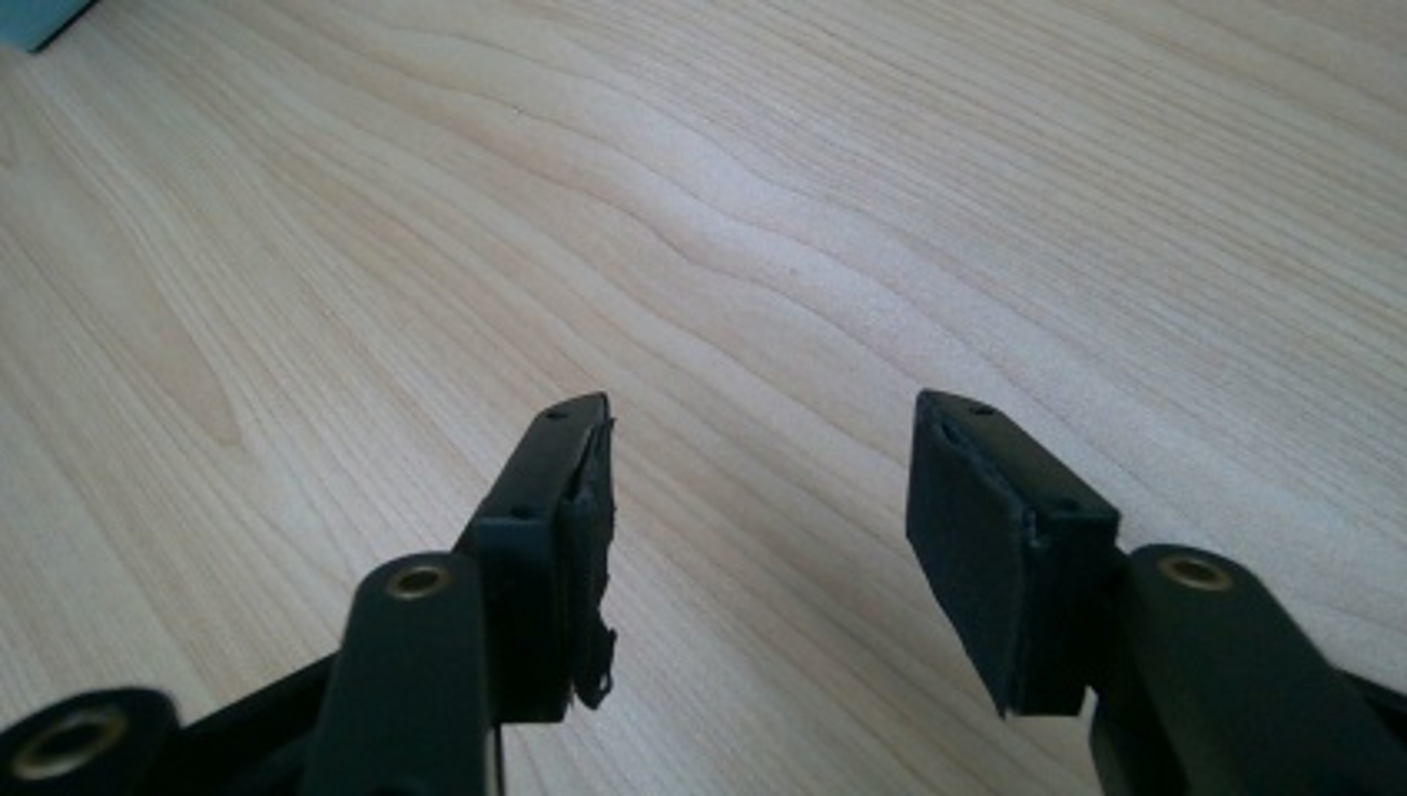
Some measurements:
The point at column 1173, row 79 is 0.0 inches above the tabletop.
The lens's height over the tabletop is 5.9 inches.
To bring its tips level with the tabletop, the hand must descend 1.6 inches.
